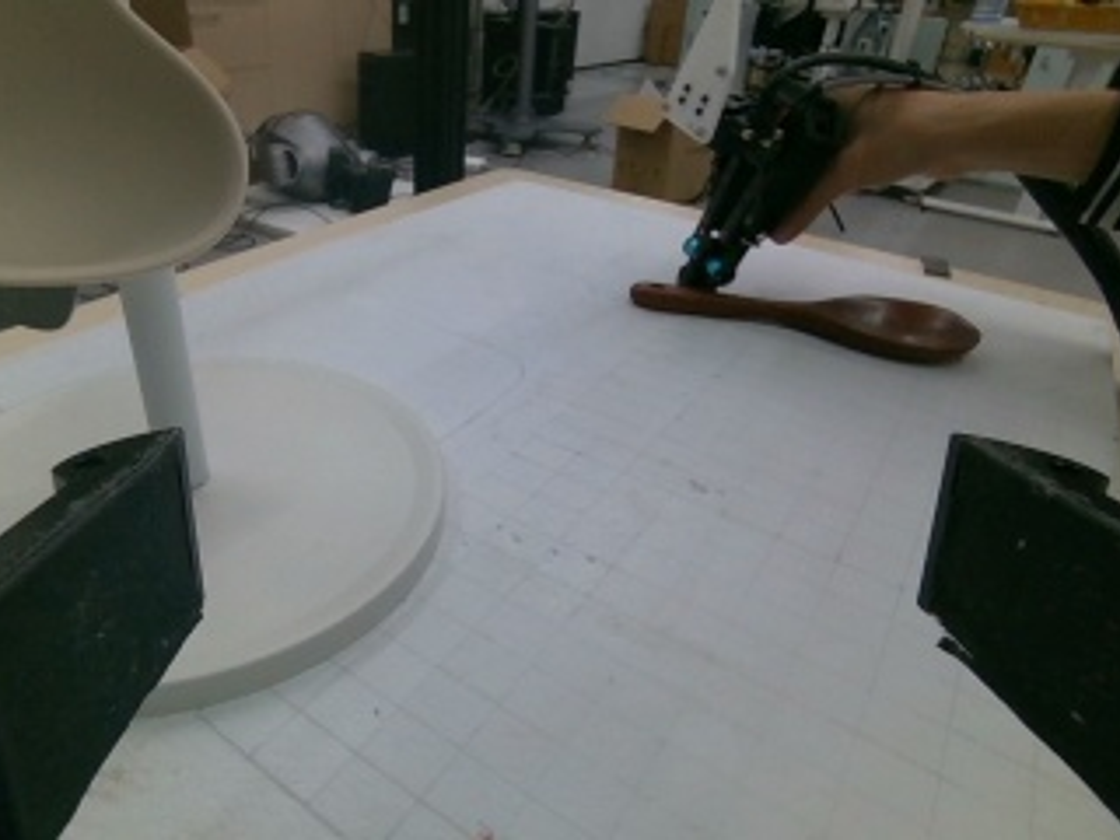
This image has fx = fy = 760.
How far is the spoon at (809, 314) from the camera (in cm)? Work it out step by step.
True size ≈ 20.9 cm
Opposite edges: (635, 285), (977, 342)
Size in the image = √((977 - 635)² + (342 - 285)²) = 347 px
Depth = focal length × true size / size in the image = 760 × 20.9 / 347 = 45.8 cm
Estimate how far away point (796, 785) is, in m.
0.22
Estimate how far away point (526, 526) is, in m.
0.31
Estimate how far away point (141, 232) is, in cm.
18.0
